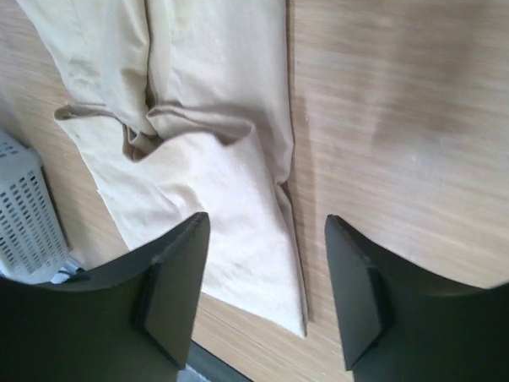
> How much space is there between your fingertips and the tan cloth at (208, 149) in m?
0.076m.
